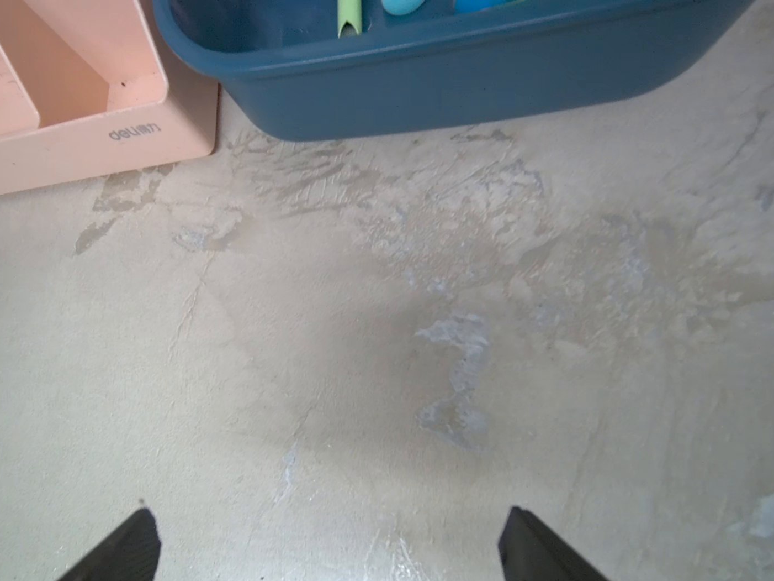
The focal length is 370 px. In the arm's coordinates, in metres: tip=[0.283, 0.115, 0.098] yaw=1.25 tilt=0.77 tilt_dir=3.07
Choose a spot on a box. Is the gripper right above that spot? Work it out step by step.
Box: at (440, 85)
Spot straight below the gripper: (375, 497)
Offset right in the picture: about 0.036 m
Offset up in the picture: about 0.155 m
Picture right, in the arm's axes = (cos(yaw), sin(yaw)) = (cos(1.25), sin(1.25)) = (0.315, 0.949)
Picture up, in the arm's axes = (-sin(yaw), cos(yaw)) = (-0.949, 0.315)
Move = offset right * picture right + offset up * picture up = 0.036 * (0.315, 0.949) + 0.155 * (-0.949, 0.315) = (-0.136, 0.083) m
Target = tip + move = (0.283, 0.115) + (-0.136, 0.083) = (0.147, 0.198) m
Length of the move = sqrt((-0.136)^2 + 0.083^2) = 0.159 m
Lined up (within 0.02 m)? 0.159 >= 0.02, so no
